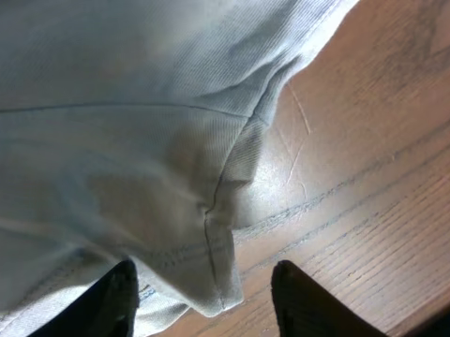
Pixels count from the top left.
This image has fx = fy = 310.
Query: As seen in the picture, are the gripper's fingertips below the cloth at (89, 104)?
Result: Yes.
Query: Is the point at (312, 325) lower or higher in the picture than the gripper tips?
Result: In the picture, the point at (312, 325) appears lower than the gripper tips.
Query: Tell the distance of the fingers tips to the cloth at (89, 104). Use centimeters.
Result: Around 6.0 cm, I'd say.
